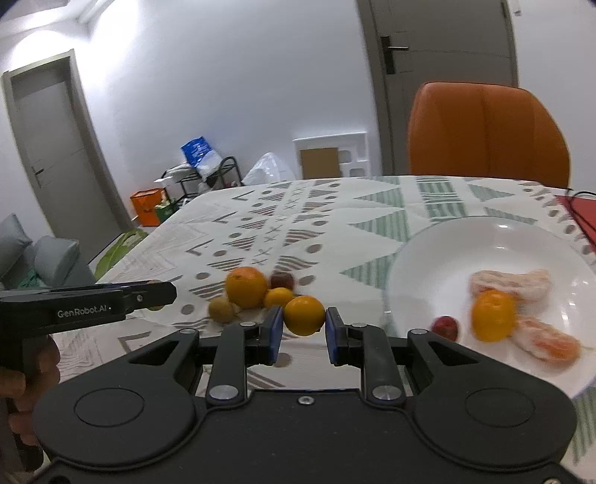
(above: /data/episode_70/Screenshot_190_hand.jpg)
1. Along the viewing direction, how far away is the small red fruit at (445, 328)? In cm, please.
Looks like 17.4cm.
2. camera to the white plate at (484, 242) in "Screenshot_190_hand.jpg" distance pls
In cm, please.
About 23.8cm from the camera.
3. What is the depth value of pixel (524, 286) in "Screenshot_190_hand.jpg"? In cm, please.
Around 17.9cm.
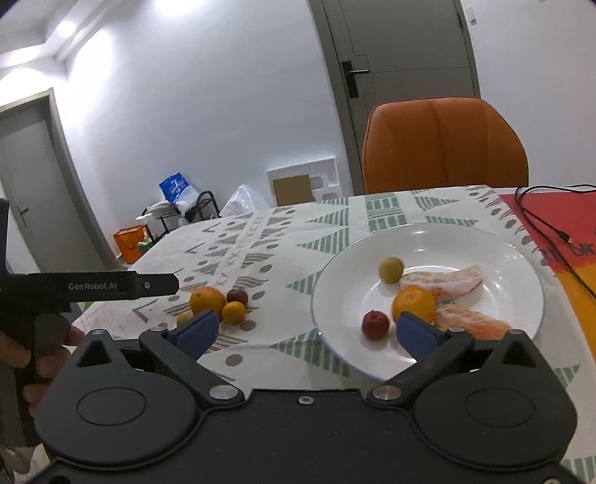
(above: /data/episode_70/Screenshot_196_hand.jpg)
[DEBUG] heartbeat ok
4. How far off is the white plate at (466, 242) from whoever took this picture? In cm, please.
Roughly 26.4cm from the viewpoint.
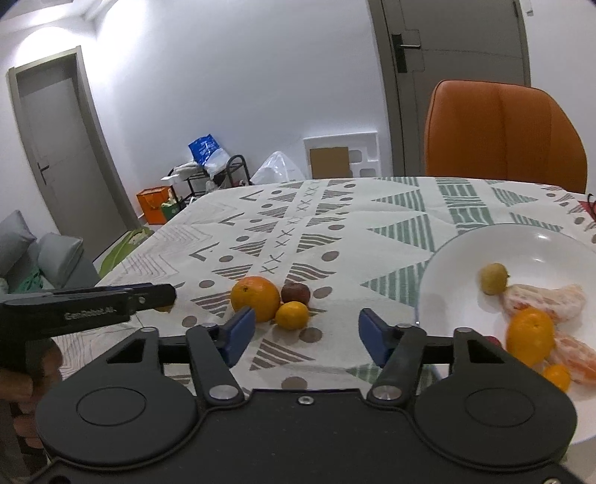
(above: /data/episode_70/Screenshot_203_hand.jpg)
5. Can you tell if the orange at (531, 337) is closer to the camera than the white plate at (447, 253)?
Yes.
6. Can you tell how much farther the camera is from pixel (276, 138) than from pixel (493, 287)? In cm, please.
Around 153.7cm deeper.
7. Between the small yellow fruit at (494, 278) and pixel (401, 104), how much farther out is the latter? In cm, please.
Depth difference is 116.8cm.
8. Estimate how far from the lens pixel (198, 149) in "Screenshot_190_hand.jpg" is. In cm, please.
Around 178.8cm.
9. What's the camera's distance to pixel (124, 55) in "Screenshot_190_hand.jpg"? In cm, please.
About 153.9cm from the camera.
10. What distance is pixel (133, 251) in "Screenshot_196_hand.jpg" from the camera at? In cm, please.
Around 227.1cm.
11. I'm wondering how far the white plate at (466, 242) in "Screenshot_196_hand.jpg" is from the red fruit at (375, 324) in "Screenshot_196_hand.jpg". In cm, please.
Just about 14.2cm.
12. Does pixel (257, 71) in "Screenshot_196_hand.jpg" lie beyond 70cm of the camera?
Yes.
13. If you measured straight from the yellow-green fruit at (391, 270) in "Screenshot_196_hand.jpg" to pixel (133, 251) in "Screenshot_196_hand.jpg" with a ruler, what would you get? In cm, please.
About 263.8cm.
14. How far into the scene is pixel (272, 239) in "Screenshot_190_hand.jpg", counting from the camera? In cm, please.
About 35.5cm from the camera.
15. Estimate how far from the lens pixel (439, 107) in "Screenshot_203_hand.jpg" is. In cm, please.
52.2cm from the camera.
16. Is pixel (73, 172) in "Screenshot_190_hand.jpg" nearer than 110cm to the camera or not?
No.
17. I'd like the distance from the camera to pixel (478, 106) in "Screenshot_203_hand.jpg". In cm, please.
About 51.5cm from the camera.
